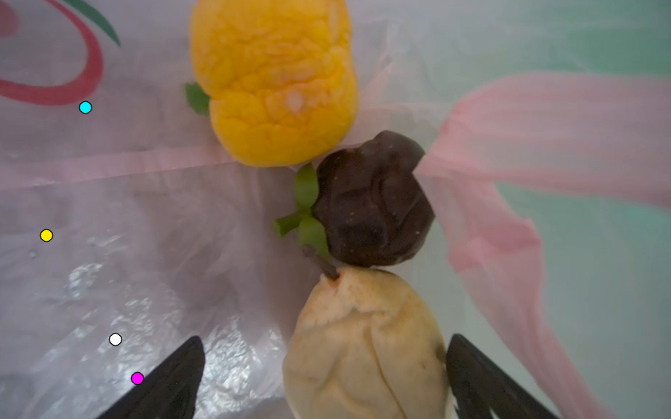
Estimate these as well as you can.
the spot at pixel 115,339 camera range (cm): 10.8
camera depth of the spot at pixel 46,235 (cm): 9.9
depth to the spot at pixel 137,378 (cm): 11.1
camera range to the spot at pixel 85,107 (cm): 10.2
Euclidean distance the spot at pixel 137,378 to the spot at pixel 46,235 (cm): 7.1
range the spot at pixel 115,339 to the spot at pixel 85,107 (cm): 9.8
